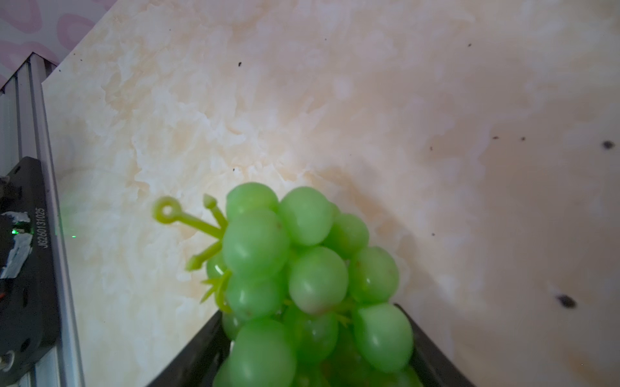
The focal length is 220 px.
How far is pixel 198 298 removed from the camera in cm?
13.4

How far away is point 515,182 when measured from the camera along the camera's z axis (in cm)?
9.7

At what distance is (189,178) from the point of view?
0.532 ft

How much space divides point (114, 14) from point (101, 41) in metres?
0.040

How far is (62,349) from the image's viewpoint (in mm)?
159

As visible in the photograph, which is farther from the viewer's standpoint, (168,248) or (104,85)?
(104,85)

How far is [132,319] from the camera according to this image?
14.6 centimetres

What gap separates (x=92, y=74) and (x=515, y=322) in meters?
0.416

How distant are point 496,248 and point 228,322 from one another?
0.110 metres

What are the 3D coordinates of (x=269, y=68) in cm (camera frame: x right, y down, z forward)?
(-2.9, -8.8, 16.4)

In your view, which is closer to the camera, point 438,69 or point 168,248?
point 438,69

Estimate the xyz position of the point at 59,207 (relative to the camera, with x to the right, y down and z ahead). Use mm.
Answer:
(-237, 13, 207)

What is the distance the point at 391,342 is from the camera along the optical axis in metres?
0.064

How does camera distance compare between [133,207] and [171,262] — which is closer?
[171,262]

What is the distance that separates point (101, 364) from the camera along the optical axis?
0.145 meters

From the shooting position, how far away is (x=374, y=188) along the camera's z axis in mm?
116

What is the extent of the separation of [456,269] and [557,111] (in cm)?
8.2
